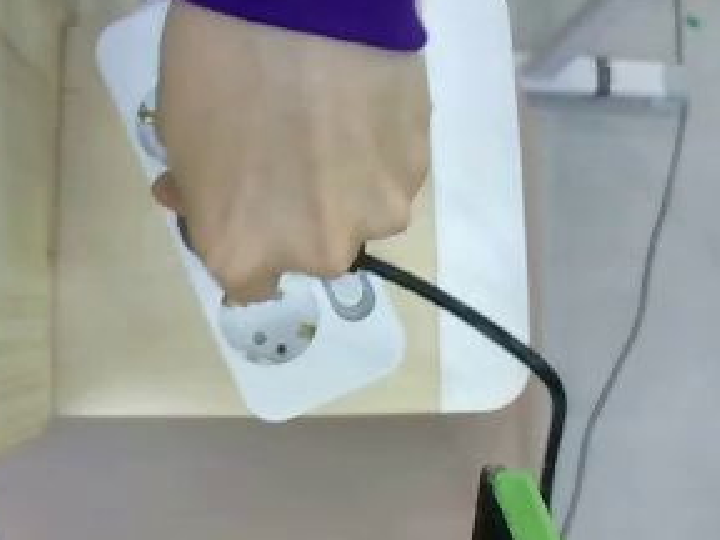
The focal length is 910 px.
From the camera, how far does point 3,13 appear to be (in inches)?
11.01

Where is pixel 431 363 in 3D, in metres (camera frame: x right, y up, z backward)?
(0.031, -0.040, -0.386)

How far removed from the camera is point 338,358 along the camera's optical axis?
345mm

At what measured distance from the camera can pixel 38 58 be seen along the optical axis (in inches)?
13.09

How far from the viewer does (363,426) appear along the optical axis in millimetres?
438

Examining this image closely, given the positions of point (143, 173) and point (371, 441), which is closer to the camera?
point (143, 173)

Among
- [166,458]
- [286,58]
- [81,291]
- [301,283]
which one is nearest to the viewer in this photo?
[286,58]

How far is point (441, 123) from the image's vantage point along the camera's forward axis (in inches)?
15.47

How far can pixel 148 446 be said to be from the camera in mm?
426

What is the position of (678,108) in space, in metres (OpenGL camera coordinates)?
(0.522, 0.254, -1.398)

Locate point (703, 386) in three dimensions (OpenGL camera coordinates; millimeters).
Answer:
(553, -184, -1375)

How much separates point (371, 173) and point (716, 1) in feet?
4.482

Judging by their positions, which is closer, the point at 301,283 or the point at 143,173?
the point at 301,283

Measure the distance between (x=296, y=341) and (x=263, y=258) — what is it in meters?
0.078

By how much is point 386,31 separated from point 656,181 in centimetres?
122.3

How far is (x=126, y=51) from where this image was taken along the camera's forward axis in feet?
1.128

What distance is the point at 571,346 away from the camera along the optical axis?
1.355 m

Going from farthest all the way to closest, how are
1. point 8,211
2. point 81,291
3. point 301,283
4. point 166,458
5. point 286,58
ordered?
point 166,458 > point 81,291 > point 301,283 > point 8,211 > point 286,58

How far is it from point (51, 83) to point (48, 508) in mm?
208

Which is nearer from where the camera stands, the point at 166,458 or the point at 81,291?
the point at 81,291

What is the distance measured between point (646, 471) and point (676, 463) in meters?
0.054

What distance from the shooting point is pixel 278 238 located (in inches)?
10.62

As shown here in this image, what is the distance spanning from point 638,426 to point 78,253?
3.797 ft
